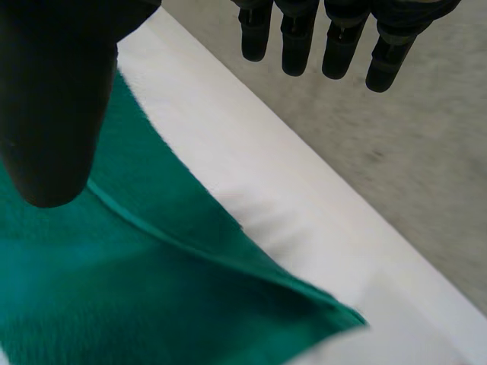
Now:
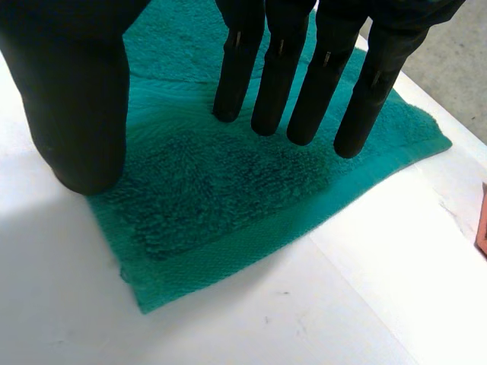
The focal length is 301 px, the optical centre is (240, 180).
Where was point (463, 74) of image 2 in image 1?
[420, 209]
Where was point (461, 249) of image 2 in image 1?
out of view
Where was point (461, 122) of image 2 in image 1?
[422, 257]
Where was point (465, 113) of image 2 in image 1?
[425, 249]
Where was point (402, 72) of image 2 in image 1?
[360, 200]
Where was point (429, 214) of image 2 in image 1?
out of view
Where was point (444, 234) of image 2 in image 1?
out of view
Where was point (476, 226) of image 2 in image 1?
out of view
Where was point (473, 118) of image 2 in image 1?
[434, 255]
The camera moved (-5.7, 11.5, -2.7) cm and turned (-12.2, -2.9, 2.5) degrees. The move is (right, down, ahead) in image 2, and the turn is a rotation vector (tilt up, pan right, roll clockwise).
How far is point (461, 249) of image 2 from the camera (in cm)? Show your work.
Match in image 1: out of view, so can't triangulate
Estimated depth ≈ 20.2 cm
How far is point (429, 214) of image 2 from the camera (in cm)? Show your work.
Match in image 1: out of view, so can't triangulate
Estimated depth ≈ 21.0 cm
